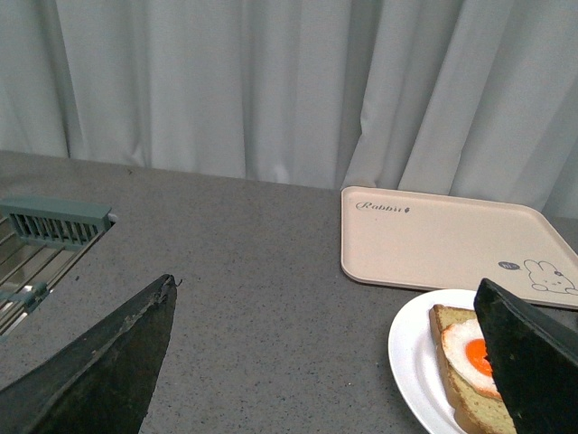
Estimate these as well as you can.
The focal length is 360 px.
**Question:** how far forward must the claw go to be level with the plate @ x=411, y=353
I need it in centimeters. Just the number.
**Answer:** 18.1

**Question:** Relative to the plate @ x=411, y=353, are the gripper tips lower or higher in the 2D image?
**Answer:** higher

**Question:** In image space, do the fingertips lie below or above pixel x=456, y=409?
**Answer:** above

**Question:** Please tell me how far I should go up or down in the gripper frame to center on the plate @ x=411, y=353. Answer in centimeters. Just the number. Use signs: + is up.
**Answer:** -24.4

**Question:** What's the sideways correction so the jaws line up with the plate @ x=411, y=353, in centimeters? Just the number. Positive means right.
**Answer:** 12.0

